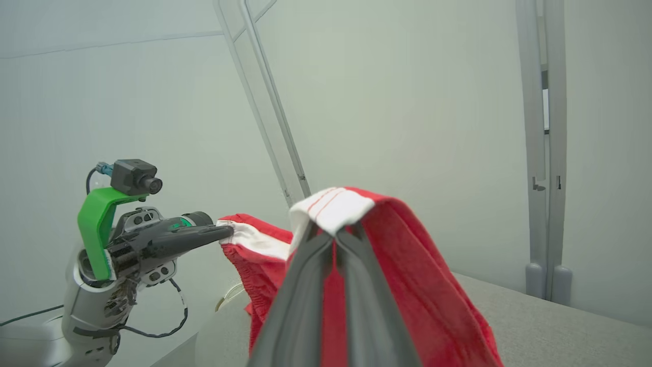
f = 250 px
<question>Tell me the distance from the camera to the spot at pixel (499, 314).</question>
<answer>41.3 cm.</answer>
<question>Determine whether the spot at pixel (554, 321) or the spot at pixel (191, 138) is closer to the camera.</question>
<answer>The spot at pixel (554, 321).</answer>
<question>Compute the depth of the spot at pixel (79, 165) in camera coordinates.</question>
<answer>69.7 cm.</answer>
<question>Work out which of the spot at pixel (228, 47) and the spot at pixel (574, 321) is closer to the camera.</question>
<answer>The spot at pixel (574, 321).</answer>
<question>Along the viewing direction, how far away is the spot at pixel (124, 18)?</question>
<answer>72.6 cm.</answer>
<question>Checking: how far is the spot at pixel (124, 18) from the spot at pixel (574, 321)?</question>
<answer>126.2 cm.</answer>
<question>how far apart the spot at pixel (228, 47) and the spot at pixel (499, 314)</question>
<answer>105.9 cm.</answer>
